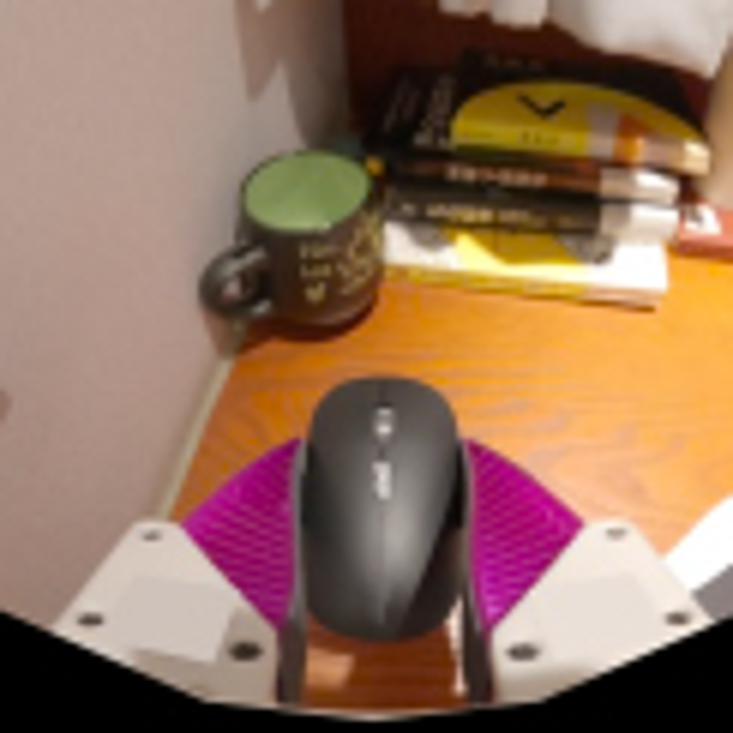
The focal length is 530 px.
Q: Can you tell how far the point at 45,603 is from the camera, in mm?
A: 185 mm
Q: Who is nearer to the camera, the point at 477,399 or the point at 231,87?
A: The point at 231,87
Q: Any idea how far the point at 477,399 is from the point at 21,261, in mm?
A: 262 mm
